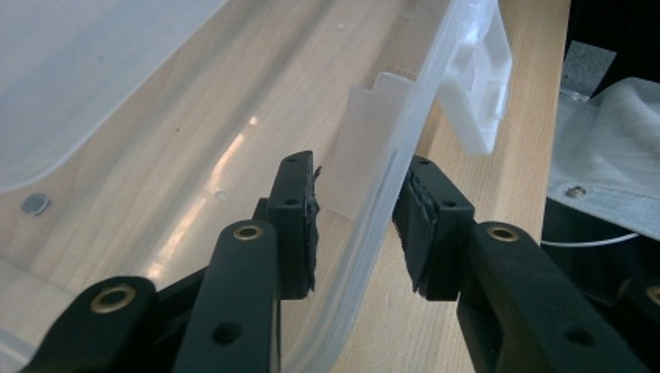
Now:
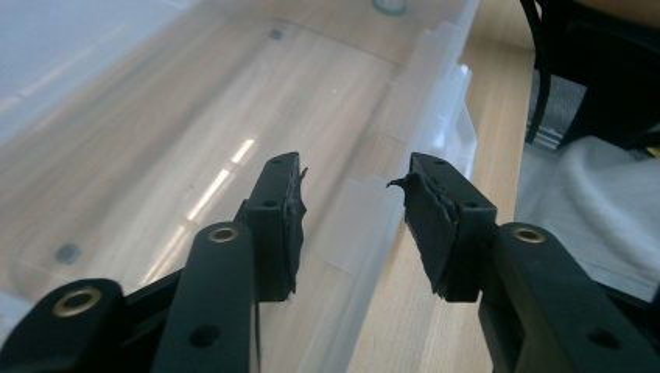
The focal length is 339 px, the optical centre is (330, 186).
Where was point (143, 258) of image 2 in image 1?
[123, 209]
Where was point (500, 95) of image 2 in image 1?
[533, 28]
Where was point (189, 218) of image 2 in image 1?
[175, 164]
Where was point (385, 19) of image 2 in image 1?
out of view
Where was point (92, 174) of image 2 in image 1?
[66, 119]
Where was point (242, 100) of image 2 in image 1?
[235, 37]
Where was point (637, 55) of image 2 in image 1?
out of view
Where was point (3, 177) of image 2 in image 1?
out of view
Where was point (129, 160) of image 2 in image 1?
[108, 104]
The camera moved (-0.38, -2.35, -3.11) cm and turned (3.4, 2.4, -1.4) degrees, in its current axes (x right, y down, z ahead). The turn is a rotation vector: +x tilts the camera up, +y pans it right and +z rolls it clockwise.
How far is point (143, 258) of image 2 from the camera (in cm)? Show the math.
Match in image 1: (123, 209)
Lens distortion: small
Corrected for the turn = (123, 209) rotated by (-3.4, -2.4, 1.4) degrees = (101, 225)
Parallax in x = 101 - 143 = -42 px
Pixels from centre = 101 - 330 = -229 px
Depth = (focal length * move right - pixels from centre * move ahead) / parallax = (339 * (-0.38) - (-229) * (-3.11)) / (-42) = (-128.82 - 712.19) / (-42) = -841.01 / (-42) = 20.0 cm
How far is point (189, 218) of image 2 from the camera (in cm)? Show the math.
Match in image 1: (175, 164)
Lens distortion: small
Corrected for the turn = (175, 164) rotated by (-3.4, -2.4, 1.4) degrees = (158, 180)
Parallax in y = 180 - 218 = -38 px
Pixels from centre = 180 - 186 = -6 px
Depth = (focal length * move down - pixels from centre * move ahead) / parallax = (339 * (-2.35) - (-6) * (-3.11)) / (-38) = (-796.65 - 18.66) / (-38) = -815.31 / (-38) = 21.5 cm
